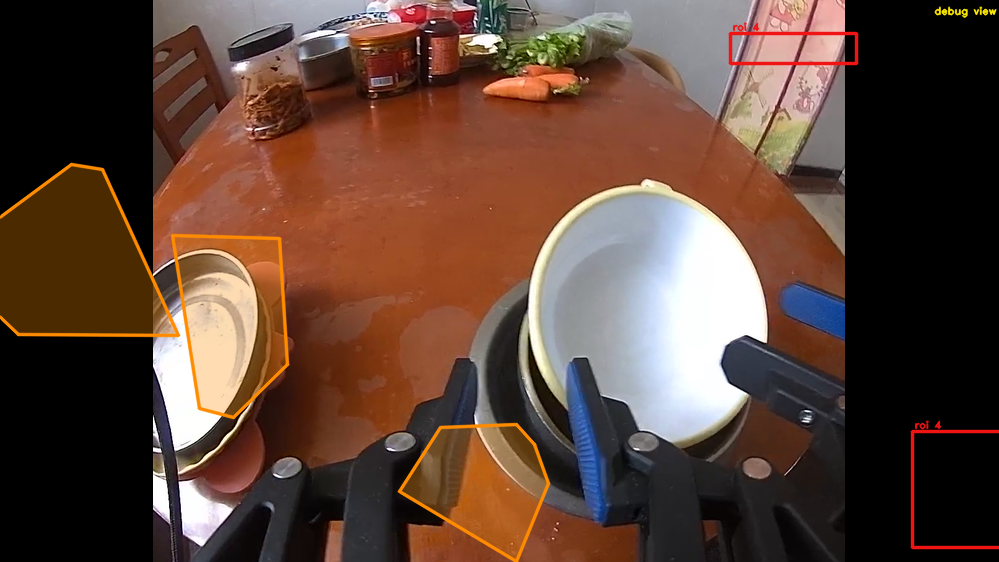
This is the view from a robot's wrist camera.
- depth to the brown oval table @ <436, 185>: 0.340 m
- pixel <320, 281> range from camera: 0.261 m
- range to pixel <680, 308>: 0.151 m
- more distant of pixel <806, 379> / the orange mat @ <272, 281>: The orange mat @ <272, 281>
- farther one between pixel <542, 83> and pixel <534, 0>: Pixel <534, 0>
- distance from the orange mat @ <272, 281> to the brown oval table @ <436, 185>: 0.175 m
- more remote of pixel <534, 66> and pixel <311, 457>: Pixel <534, 66>
